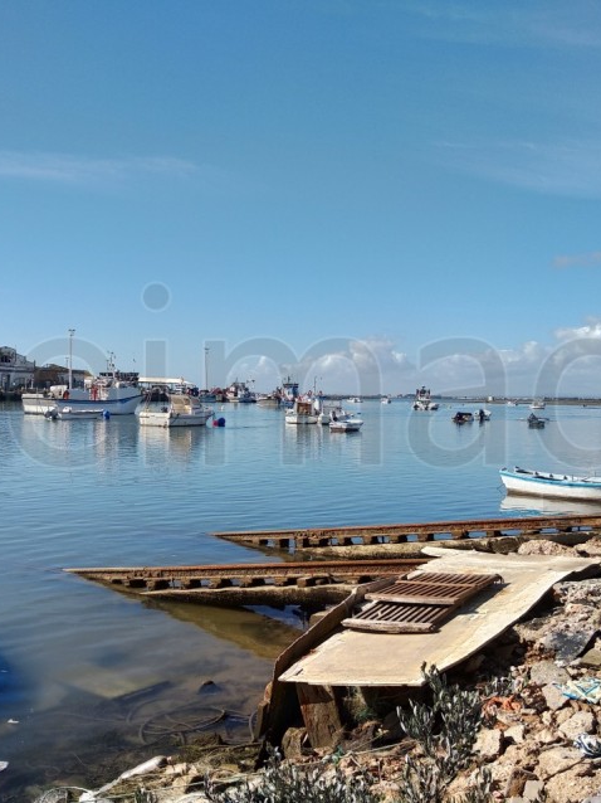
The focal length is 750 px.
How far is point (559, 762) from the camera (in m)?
5.54
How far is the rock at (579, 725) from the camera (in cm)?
625.0
